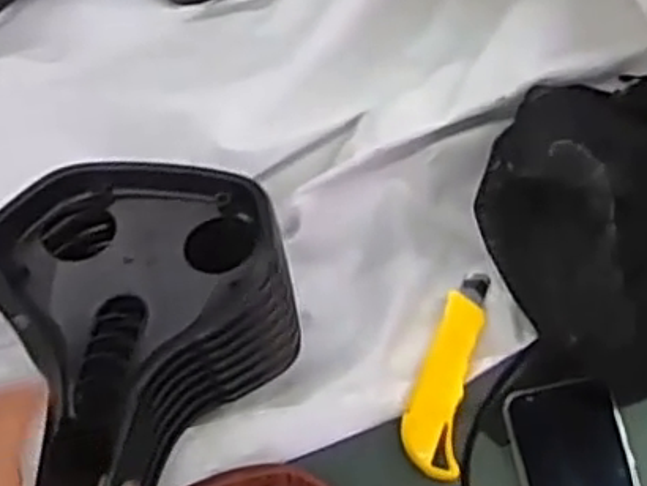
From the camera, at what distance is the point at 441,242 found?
0.69m

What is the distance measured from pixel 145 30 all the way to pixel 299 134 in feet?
0.53

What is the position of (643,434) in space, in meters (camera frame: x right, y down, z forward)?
(0.219, 0.131, 0.612)

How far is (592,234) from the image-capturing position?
1.967 ft

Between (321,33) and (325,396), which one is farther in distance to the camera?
(321,33)

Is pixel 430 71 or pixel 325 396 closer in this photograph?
pixel 325 396

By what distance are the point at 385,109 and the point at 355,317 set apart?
0.15m

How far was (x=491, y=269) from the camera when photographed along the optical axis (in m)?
0.67

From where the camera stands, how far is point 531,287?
627 millimetres

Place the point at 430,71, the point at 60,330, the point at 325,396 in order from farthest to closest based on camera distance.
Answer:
1. the point at 430,71
2. the point at 325,396
3. the point at 60,330

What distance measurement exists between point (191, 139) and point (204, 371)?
218mm

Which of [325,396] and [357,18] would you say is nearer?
[325,396]

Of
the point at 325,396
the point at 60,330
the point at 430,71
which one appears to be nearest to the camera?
the point at 60,330

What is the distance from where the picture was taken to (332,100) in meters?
0.69

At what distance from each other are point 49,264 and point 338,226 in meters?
0.21

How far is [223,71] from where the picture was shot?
0.72 metres

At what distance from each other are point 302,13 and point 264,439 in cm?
32.9

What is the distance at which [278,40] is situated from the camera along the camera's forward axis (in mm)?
723

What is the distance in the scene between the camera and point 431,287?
67.1 cm

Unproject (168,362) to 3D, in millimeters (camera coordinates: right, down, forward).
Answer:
(-85, 66, 520)

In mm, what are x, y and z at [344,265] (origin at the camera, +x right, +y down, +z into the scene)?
(16, 17, 672)

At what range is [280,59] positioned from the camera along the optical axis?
715mm

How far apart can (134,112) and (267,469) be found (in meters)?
0.30
